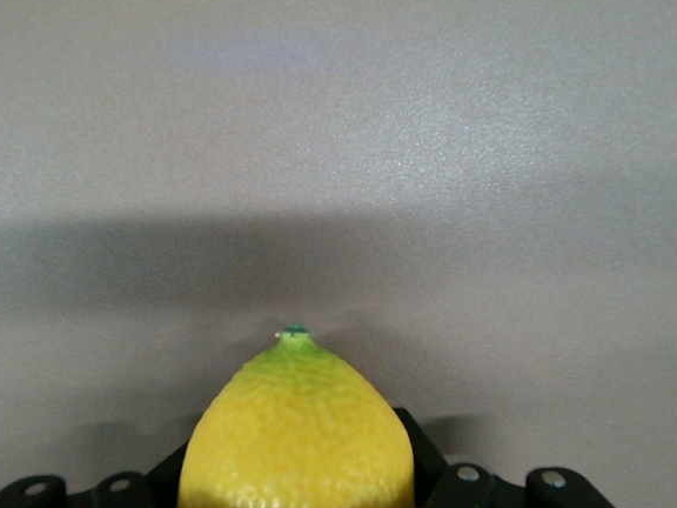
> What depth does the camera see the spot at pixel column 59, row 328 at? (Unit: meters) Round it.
0.14 m
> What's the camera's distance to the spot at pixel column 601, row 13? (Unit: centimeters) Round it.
13 cm
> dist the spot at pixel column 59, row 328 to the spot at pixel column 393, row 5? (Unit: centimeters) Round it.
14 cm
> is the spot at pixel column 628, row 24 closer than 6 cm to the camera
no
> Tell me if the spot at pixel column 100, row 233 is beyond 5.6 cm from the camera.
yes
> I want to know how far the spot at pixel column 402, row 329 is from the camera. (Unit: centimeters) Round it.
14 cm
